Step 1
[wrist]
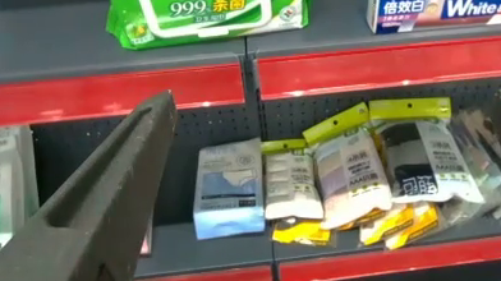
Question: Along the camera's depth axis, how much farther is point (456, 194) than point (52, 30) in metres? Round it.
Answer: 0.25

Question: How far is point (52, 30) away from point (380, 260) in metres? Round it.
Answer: 0.66

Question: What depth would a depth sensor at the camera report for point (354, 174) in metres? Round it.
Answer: 0.78

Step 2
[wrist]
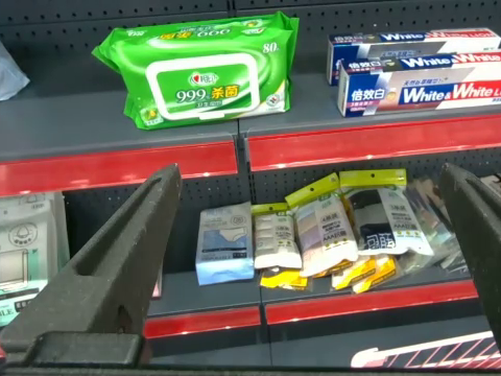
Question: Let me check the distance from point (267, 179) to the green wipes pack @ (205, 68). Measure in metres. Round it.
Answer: 0.52

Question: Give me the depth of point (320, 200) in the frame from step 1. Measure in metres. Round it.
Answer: 0.79

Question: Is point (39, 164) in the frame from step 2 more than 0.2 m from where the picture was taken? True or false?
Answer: true

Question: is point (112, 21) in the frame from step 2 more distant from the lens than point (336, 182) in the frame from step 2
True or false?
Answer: false

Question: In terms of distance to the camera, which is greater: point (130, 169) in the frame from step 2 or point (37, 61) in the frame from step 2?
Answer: point (37, 61) in the frame from step 2

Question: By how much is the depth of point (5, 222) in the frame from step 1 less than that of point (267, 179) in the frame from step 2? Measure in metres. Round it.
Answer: 0.12

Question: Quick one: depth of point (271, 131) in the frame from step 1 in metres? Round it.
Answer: 0.91

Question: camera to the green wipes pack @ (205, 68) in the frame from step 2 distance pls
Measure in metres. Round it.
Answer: 0.38

